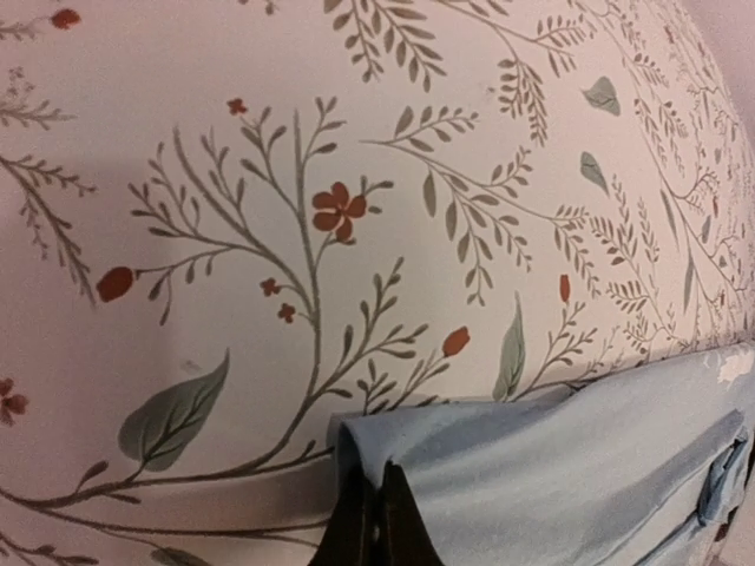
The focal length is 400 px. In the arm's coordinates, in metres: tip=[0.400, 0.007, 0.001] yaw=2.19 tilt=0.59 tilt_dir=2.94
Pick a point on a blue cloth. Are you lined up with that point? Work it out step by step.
Blue cloth: pixel (622, 474)
Where the gripper would land: (369, 474)
Gap right in the picture: about 0.148 m
Gap up in the picture: about -0.056 m
Picture right, in the arm's axes = (cos(yaw), sin(yaw)) = (cos(2.19), sin(2.19)) = (-0.580, 0.814)
Picture up, in the arm's axes = (-sin(yaw), cos(yaw)) = (-0.814, -0.580)
Move = gap right * picture right + gap up * picture up = 0.148 * (-0.580, 0.814) + (-0.056) * (-0.814, -0.580) = (-0.040, 0.153) m
Goal = tip + move = (0.400, 0.007) + (-0.040, 0.153) = (0.360, 0.160) m
Distance to move = sqrt((-0.040)^2 + 0.153^2) = 0.158 m
Lined up (within 0.02 m)? 0.158 >= 0.02, so no
